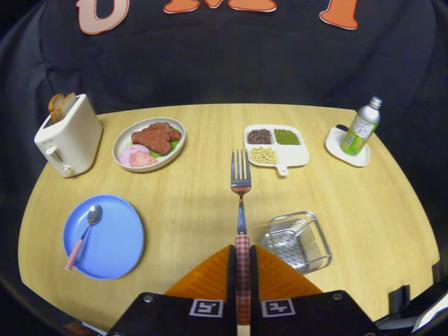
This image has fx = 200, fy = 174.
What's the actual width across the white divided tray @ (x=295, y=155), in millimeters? Maybe 148 mm.
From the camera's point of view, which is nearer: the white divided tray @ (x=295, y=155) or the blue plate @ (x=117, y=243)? That's the blue plate.
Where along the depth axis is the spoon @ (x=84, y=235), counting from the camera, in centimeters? About 27.5 cm from the camera.
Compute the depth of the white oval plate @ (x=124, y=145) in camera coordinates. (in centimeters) That's 45.2 cm.
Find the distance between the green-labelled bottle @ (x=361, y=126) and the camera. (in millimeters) I'd estimate 403 mm.
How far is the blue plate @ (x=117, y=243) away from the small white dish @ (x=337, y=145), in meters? 0.573 m
